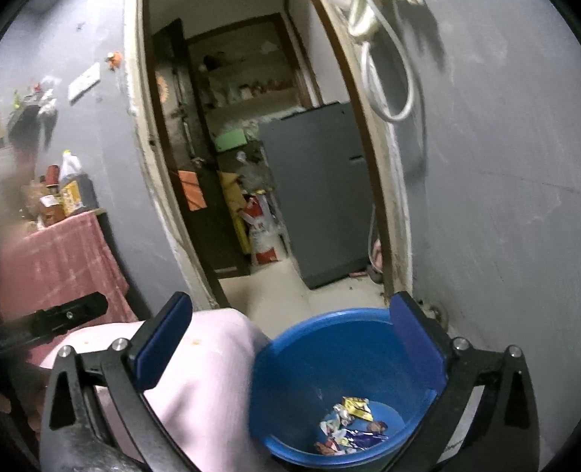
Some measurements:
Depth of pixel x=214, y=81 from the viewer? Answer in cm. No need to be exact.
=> About 158 cm from the camera.
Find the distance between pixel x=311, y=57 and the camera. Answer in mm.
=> Maybe 1330 mm.
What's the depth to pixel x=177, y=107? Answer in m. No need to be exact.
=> Maybe 1.22 m.
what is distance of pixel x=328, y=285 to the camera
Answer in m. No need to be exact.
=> Pixel x=328, y=285 sits about 1.20 m away.
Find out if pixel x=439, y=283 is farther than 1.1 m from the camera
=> No.
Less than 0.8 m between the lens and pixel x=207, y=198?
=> No.
